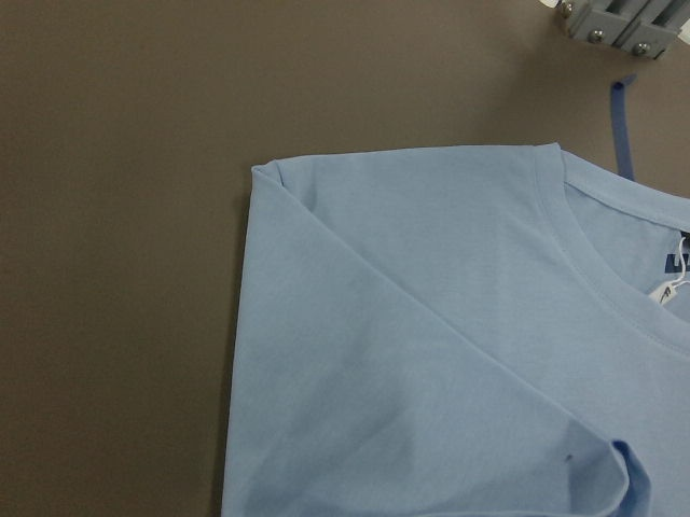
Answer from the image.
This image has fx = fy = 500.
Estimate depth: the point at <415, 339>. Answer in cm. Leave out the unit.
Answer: 22.1
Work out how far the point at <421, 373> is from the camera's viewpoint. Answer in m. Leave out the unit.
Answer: 0.215
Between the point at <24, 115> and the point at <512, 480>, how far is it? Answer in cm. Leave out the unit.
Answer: 26.9
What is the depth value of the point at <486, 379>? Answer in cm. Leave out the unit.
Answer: 21.9
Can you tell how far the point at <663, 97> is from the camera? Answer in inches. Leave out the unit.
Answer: 12.7
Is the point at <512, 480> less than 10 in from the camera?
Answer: yes
